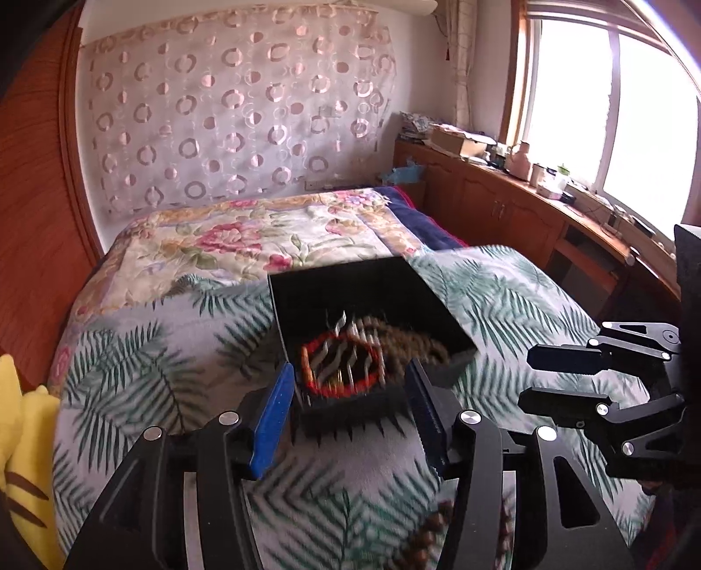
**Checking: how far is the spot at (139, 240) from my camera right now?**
0.837 m

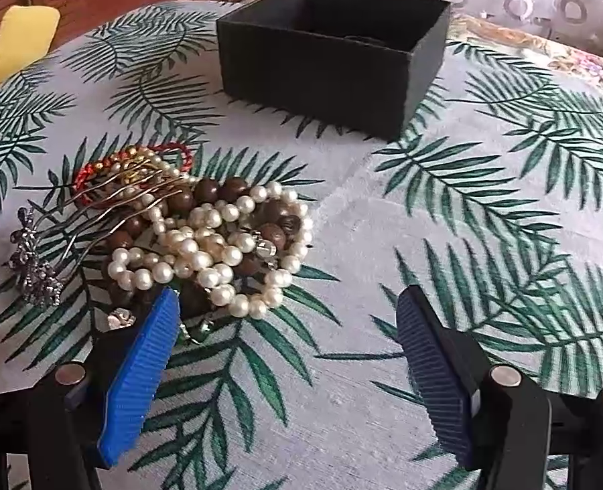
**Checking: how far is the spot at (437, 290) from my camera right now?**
0.167 m

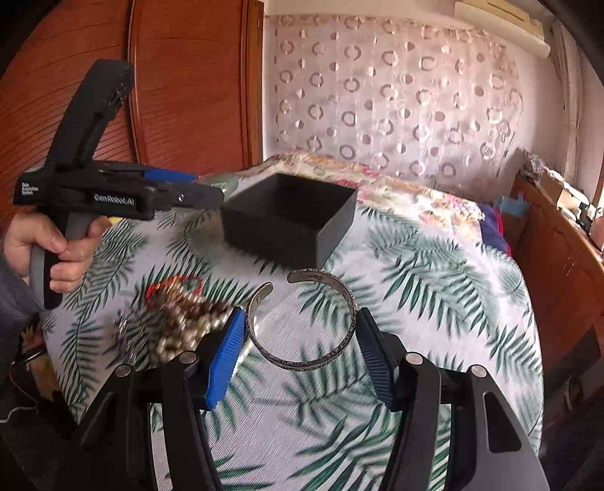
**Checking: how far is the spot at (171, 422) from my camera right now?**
0.044 m

